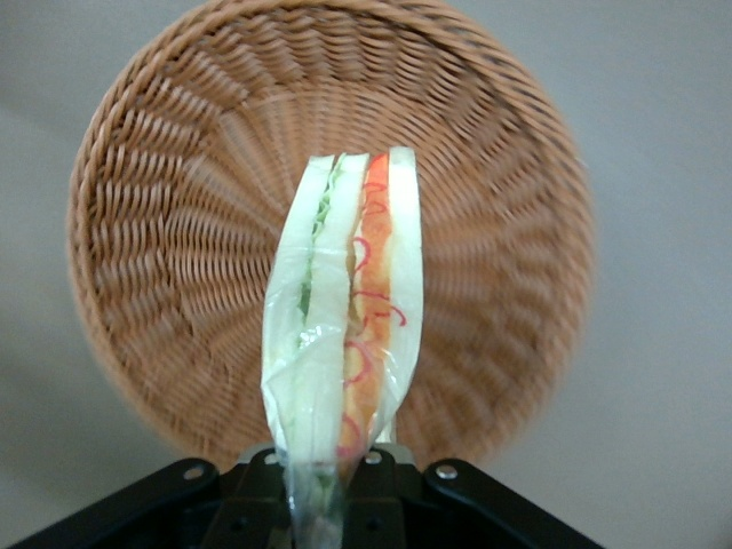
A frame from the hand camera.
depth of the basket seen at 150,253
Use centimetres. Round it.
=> 29 cm
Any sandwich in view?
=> yes
